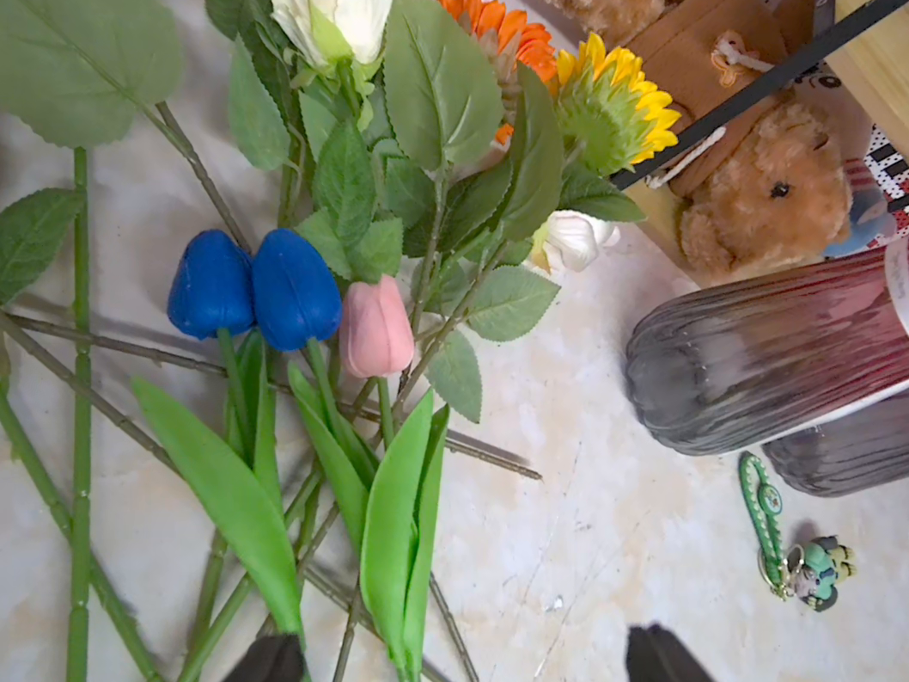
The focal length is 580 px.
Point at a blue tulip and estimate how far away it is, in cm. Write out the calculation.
Pixel: (295, 291)
Edge pixels: (270, 233), (311, 340)
Size in pixels = √((311 − 270)² + (340 − 233)²) = 115 px
Real size ≈ 4.5 cm
Distance = focal length × real size / size in pixels = 580 × 4.5 / 115 = 22.7 cm
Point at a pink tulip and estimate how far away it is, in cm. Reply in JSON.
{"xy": [376, 334], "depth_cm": 25.5}
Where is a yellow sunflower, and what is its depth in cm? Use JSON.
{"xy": [617, 115], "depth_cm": 34.6}
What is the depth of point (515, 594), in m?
0.309
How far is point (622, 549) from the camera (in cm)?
35.9
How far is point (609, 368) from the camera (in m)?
0.400
